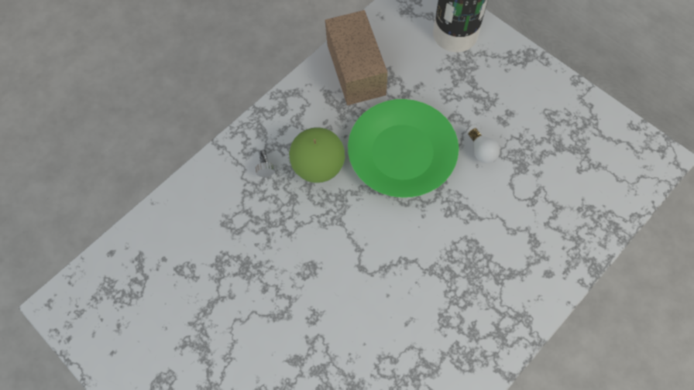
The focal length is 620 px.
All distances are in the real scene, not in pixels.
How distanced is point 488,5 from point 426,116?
0.627 meters

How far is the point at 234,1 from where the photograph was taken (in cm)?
199.5

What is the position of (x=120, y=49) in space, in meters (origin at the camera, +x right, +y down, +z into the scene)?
(-0.711, -0.456, 1.933)

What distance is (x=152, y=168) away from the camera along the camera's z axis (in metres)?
1.770

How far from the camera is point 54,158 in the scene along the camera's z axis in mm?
1792

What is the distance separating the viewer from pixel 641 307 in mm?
1577

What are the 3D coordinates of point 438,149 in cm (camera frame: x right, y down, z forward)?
(14.1, -7.0, 95.1)

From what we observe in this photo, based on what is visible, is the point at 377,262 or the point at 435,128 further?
the point at 435,128

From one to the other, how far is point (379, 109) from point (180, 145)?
987mm

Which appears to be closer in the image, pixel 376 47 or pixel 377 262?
pixel 377 262

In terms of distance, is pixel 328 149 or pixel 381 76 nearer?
pixel 328 149

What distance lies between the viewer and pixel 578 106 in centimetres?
98.2

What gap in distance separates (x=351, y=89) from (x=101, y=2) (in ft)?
4.618

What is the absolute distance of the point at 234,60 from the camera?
1905 mm

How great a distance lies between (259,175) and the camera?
3.084 feet

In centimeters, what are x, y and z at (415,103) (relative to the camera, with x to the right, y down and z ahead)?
(10.8, -14.4, 96.9)

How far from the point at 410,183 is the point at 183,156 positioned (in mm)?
1028

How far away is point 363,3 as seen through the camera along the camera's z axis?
1977mm

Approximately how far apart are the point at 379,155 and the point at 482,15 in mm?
272

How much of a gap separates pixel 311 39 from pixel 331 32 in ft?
3.246

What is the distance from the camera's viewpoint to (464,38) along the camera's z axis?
99.5 cm
